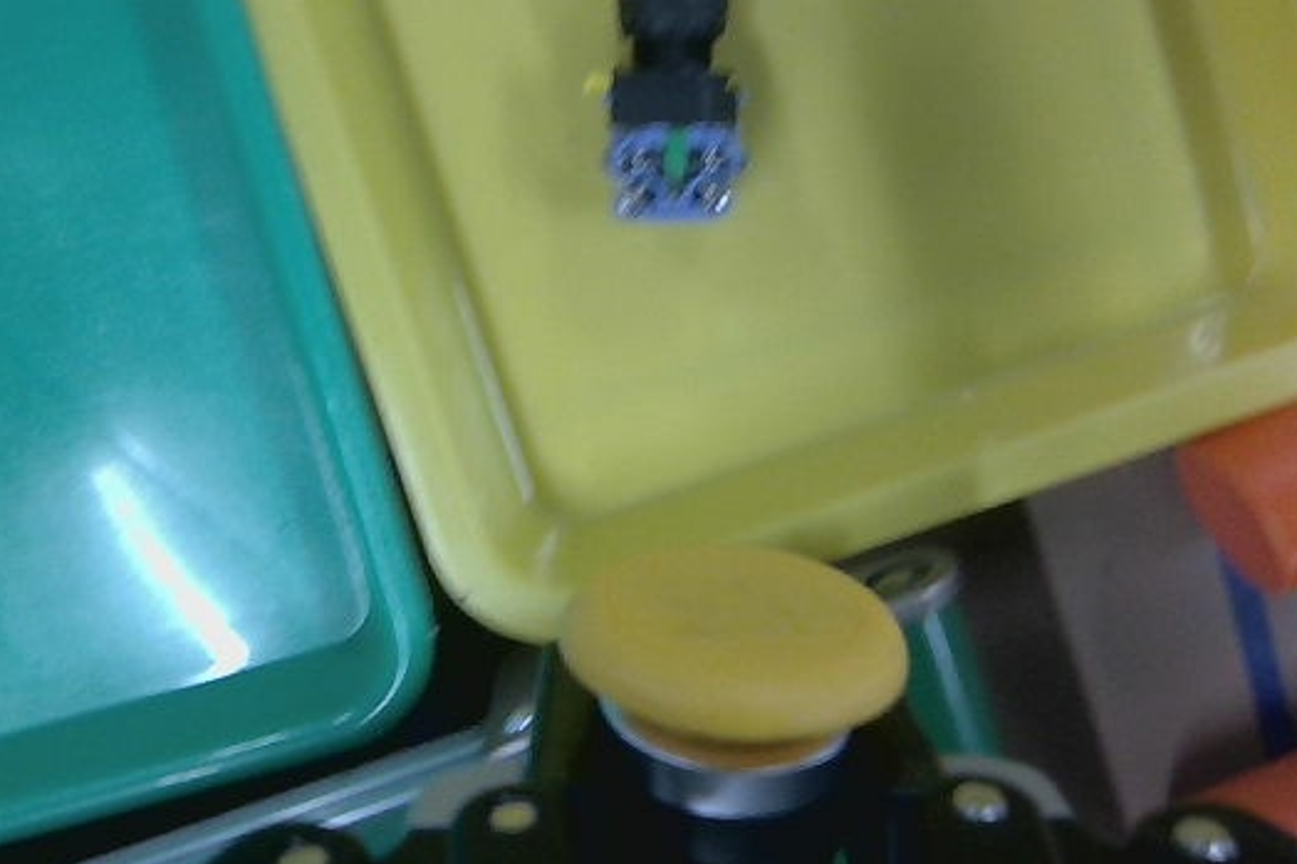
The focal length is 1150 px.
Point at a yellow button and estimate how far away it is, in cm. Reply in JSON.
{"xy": [738, 644], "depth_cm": 13.5}
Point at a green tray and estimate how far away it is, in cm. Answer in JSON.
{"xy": [122, 568], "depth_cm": 31.9}
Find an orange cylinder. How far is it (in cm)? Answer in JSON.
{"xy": [1295, 488], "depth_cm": 29.1}
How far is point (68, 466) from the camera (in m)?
0.316
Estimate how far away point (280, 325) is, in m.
0.313
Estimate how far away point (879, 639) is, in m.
0.138
